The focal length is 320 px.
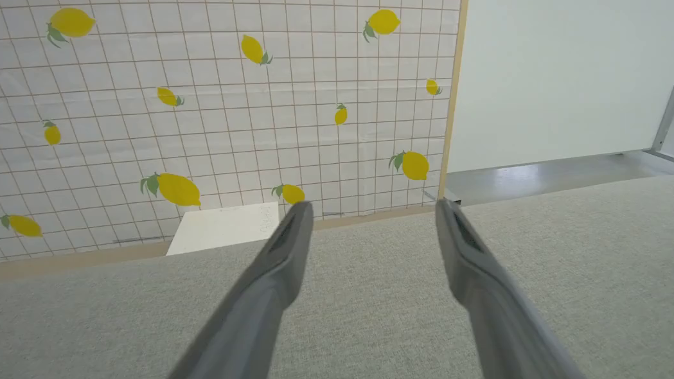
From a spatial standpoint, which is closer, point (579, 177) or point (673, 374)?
point (673, 374)

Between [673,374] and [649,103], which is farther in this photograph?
[649,103]

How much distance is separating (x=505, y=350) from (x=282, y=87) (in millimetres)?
707

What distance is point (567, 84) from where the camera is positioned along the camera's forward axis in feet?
3.445

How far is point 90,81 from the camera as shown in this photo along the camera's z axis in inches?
24.57

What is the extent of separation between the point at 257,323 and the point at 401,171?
2.674 ft

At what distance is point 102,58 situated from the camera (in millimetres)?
611

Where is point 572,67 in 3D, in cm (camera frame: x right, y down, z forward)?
(83.2, -43.3, 102.4)

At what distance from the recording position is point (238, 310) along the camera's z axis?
7.0 centimetres

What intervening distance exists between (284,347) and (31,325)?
0.618 feet

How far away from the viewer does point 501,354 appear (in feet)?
0.197

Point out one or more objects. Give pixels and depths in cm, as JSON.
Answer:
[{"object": "lemon-print backdrop", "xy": [209, 98], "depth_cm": 68.1}, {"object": "white board", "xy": [568, 65], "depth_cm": 101.9}]

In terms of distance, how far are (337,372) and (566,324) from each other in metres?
0.150

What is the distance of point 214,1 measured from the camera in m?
0.604

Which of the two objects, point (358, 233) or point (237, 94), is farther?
point (237, 94)

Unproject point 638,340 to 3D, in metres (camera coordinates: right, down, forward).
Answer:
(0.188, 0.095, 0.173)

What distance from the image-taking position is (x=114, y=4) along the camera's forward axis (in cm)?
57.6

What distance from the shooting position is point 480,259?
0.079 m
